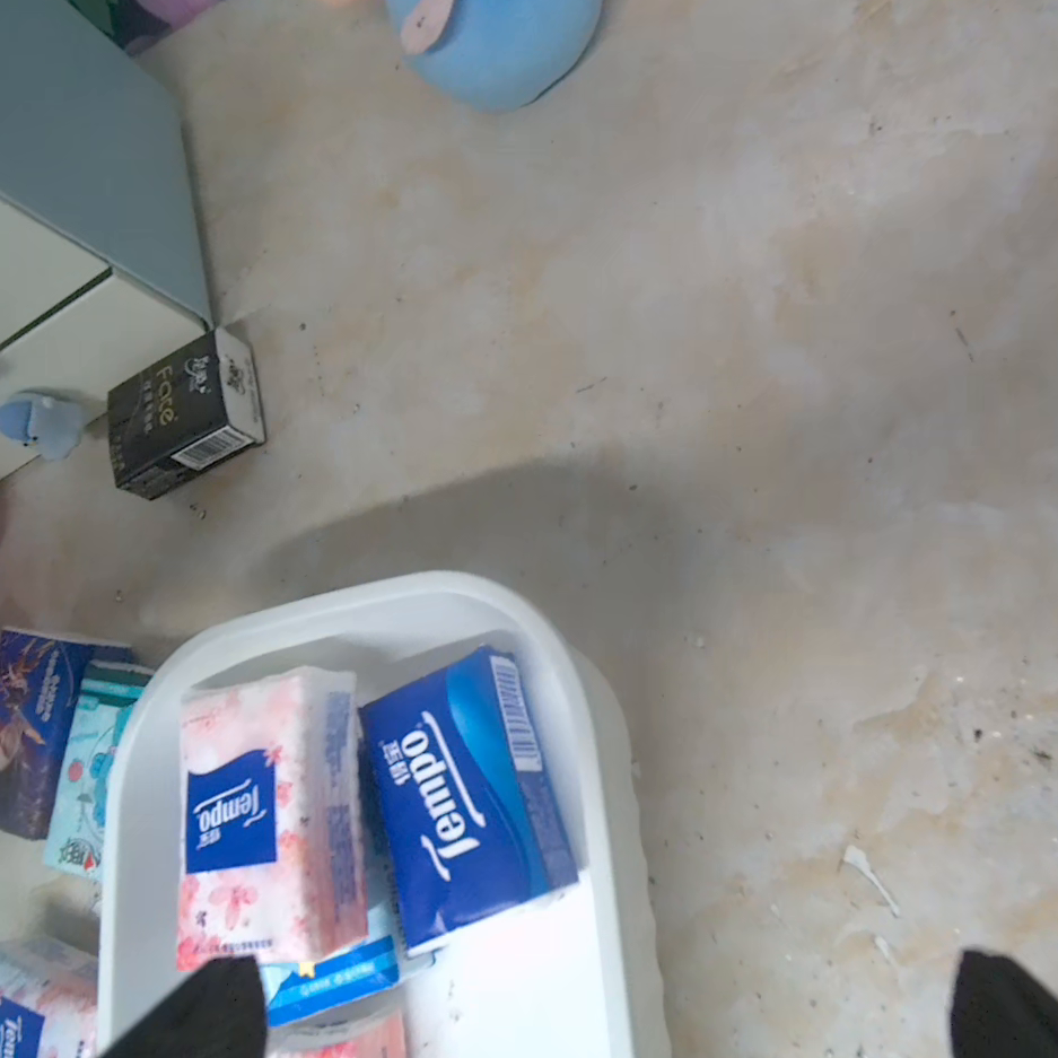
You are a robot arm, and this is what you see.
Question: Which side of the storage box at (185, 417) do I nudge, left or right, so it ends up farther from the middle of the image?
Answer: Right

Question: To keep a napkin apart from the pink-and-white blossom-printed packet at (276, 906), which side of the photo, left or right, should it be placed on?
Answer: Right

